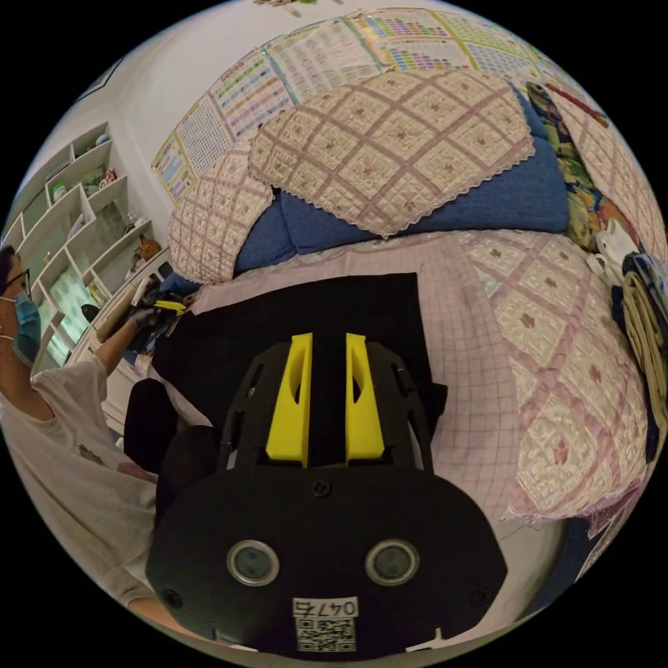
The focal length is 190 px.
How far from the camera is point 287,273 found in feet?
2.43

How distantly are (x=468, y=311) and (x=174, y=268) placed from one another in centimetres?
183.7

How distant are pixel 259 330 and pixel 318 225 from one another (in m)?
0.46

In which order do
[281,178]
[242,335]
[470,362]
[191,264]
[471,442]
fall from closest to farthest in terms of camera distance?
[471,442], [470,362], [242,335], [281,178], [191,264]

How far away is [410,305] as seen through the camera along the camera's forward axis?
0.38 metres

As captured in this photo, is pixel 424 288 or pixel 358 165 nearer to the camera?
pixel 424 288

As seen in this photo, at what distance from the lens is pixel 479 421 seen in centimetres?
20.8

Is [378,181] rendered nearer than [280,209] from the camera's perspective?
Yes

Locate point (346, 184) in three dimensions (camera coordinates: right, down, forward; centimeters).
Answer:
(3.0, -51.7, 54.3)

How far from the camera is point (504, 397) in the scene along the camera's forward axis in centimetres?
20.1

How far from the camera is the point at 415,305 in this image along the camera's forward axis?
384mm

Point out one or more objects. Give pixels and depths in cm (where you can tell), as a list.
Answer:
- person [62,431]
- black pants [292,313]: 52.9 cm
- pink checked cloth [459,348]: 29.3 cm

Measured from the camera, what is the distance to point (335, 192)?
0.57 meters

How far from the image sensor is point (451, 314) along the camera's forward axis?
34.4 cm

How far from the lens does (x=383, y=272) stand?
517mm

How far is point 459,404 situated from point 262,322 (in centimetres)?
52.9

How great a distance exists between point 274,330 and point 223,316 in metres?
0.34

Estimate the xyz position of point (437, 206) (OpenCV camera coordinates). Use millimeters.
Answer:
(305, -399, 471)
